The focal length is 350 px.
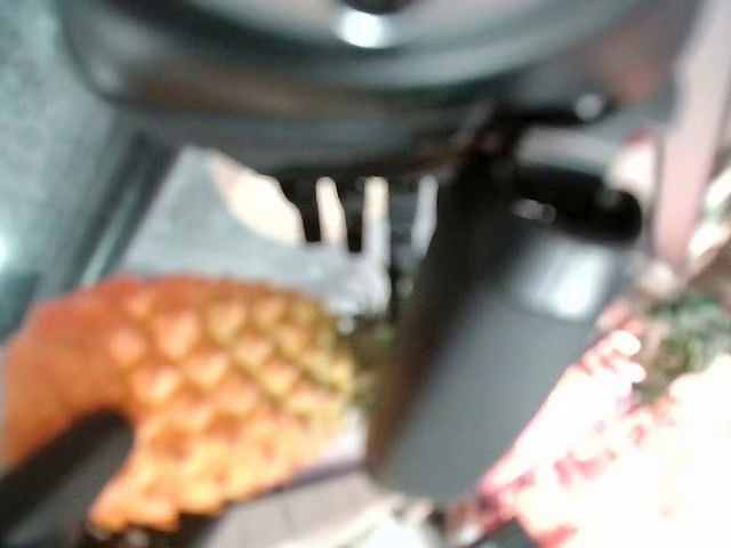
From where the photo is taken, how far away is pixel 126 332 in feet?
0.371

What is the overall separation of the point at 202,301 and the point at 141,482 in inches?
2.47

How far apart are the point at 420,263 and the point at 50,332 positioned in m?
0.126

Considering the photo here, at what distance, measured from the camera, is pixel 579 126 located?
1.90 inches

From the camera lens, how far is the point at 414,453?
8.7 centimetres

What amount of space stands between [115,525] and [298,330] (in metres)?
0.097

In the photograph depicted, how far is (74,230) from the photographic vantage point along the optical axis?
0.237 metres

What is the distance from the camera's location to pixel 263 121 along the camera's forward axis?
0.053 m

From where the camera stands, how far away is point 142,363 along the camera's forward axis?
0.112 metres

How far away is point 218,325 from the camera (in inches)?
4.82

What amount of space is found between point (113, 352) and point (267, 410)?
53 millimetres

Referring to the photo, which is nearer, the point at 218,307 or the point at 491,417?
the point at 491,417

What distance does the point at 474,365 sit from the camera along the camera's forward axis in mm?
65

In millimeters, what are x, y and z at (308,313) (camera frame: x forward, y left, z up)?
(142, 30, -11)

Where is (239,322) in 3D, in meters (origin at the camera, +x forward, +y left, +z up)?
(0.126, 0.052, -0.013)

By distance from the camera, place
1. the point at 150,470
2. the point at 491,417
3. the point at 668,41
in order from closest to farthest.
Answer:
the point at 668,41 < the point at 491,417 < the point at 150,470

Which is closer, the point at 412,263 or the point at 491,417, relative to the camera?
the point at 491,417
